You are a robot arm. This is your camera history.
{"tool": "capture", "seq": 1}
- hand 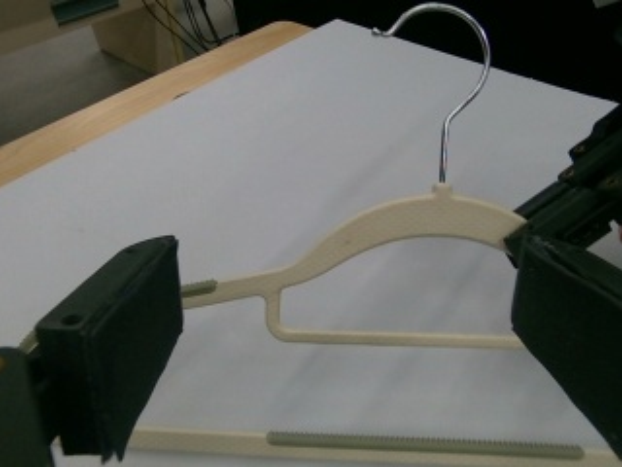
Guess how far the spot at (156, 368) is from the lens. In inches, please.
3.4
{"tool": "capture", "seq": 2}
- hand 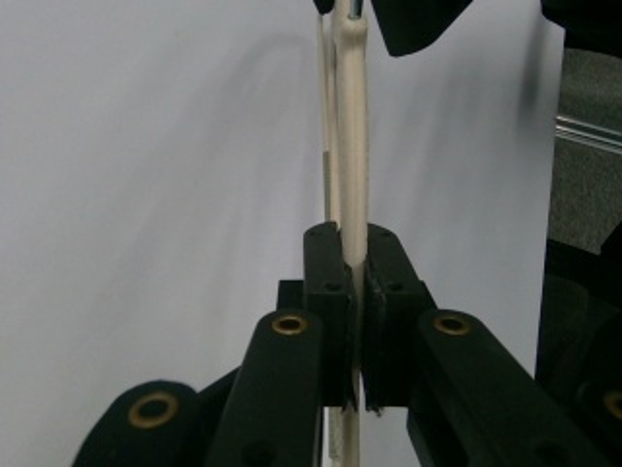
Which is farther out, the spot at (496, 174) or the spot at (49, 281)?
spot at (496, 174)
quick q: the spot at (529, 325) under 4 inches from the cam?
No.
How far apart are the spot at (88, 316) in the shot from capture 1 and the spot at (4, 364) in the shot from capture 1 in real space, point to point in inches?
0.6
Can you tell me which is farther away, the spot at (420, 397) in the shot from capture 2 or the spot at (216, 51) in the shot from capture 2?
spot at (216, 51) in the shot from capture 2
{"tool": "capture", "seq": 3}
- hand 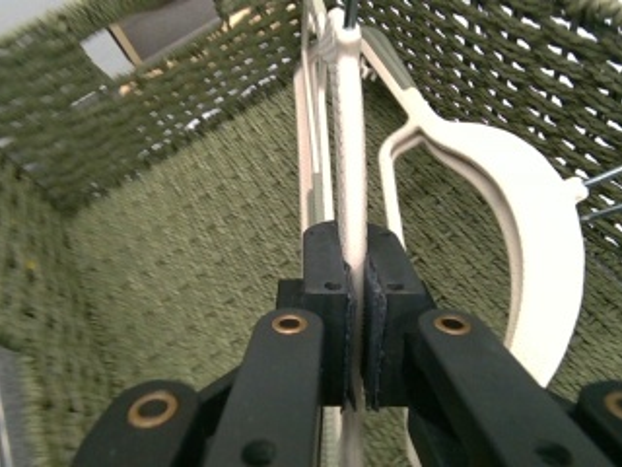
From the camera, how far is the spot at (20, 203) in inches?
9.5
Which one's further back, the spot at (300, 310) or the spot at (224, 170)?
spot at (224, 170)
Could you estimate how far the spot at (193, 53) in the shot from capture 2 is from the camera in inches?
11.8
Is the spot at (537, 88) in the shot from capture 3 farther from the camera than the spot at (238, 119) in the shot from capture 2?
No.
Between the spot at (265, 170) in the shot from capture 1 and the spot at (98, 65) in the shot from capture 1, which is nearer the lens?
spot at (265, 170) in the shot from capture 1
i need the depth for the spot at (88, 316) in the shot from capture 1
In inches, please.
2.6
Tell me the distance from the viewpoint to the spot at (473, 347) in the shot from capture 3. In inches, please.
2.6
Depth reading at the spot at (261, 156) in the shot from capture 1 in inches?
14.6
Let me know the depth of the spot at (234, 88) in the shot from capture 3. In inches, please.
12.1
